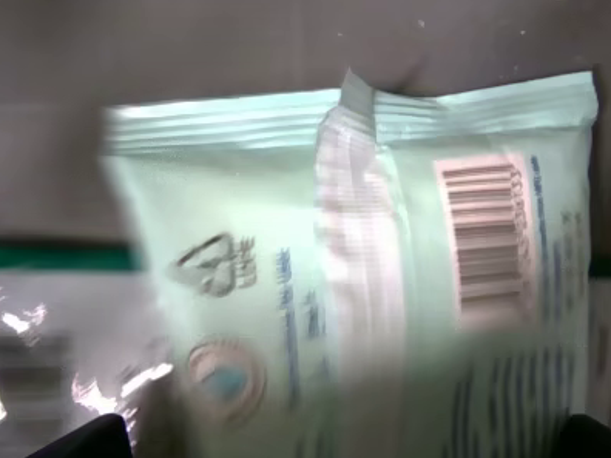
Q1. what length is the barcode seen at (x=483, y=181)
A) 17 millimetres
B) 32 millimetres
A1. B)

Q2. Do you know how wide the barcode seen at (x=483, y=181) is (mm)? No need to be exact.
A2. 15 millimetres

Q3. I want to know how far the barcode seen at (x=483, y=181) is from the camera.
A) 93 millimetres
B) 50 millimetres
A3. A)

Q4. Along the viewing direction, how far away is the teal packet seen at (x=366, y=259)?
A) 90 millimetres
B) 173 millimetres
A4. A)

